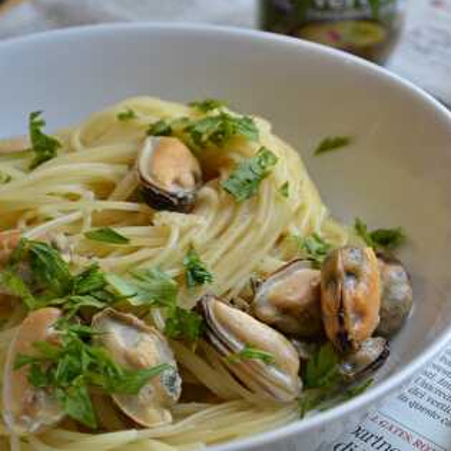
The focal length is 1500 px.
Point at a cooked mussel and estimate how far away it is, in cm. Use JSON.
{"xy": [141, 357], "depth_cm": 42.7}
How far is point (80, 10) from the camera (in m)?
0.69
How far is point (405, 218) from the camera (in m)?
0.51
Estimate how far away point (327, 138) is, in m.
0.55
